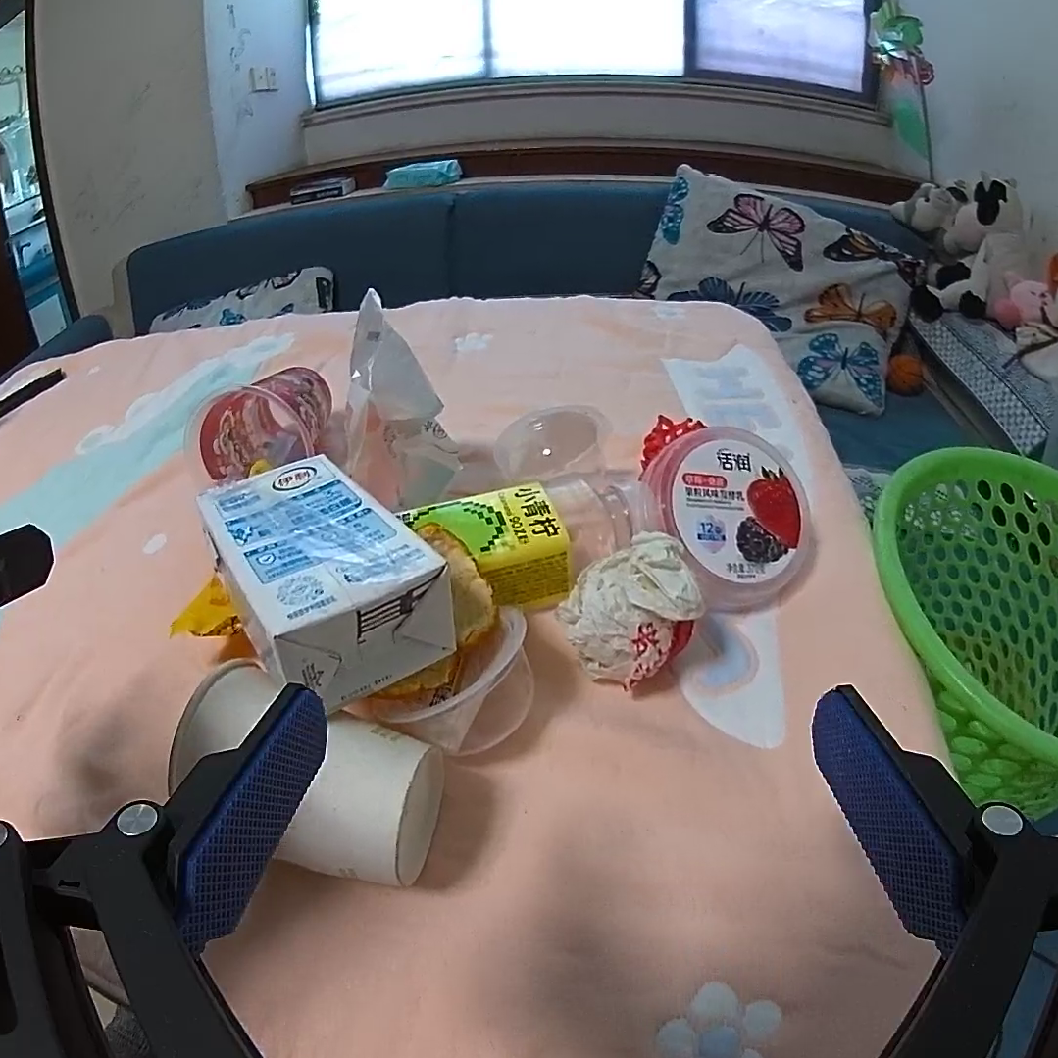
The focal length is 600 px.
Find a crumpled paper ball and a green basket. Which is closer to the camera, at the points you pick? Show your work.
Crumpled paper ball: at (638, 604), depth ~ 23.0 cm
Green basket: at (1045, 614), depth ~ 38.5 cm
Depths: 23.0 < 38.5
Answer: crumpled paper ball
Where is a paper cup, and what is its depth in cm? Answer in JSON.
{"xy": [339, 790], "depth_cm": 16.3}
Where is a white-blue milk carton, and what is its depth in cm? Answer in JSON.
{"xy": [329, 565], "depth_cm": 18.2}
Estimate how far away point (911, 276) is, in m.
1.137
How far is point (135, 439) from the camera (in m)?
0.458
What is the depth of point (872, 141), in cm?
159.7
